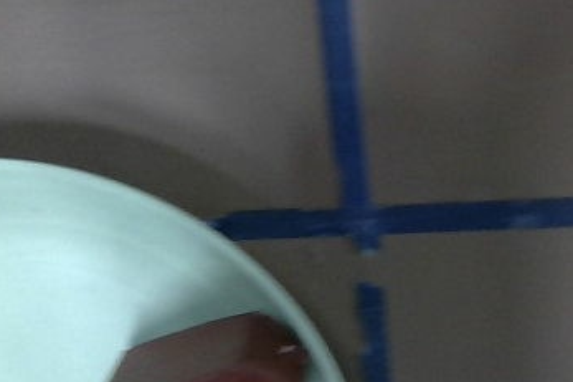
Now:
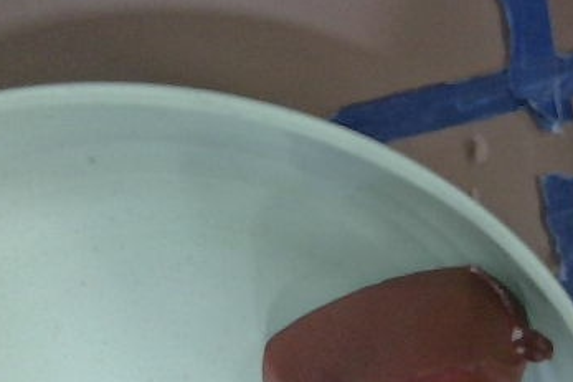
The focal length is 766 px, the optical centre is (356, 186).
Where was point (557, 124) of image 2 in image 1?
[367, 250]
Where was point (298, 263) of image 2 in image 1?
[179, 306]
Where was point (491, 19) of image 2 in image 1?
[331, 176]
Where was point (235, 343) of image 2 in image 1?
[127, 354]
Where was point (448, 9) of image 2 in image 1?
[305, 165]
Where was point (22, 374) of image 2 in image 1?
out of view
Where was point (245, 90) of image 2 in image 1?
[171, 188]
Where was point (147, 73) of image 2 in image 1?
[112, 165]
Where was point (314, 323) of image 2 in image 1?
[179, 345]
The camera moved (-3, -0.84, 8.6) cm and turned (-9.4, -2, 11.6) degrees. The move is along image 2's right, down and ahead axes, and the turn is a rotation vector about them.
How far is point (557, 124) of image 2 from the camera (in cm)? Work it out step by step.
In image 1: (367, 250)
Lens distortion: small
With the camera's turn undone = (367, 250) rotated by (9.4, 2, -11.6) degrees = (394, 119)
Shift in x = 394 - 557 = -163 px
Pixels from centre = 394 - 356 = 38 px
Depth = (focal length * move right - pixels from centre * move ahead) / shift = (766 * (-3) - 38 * 8.6) / (-163) = (-2298 - 326.8) / (-163) = -2624.8 / (-163) = 16.1 cm
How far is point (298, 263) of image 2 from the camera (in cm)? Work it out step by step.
In image 1: (179, 306)
Lens distortion: small
With the camera's turn undone = (179, 306) rotated by (9.4, 2, -11.6) degrees = (224, 209)
Shift in x = 224 - 298 = -74 px
Pixels from centre = 224 - 356 = -132 px
Depth = (focal length * move right - pixels from centre * move ahead) / shift = (766 * (-3) - (-132) * 8.6) / (-74) = (-2298 - (-1135.2)) / (-74) = -1162.8 / (-74) = 15.7 cm
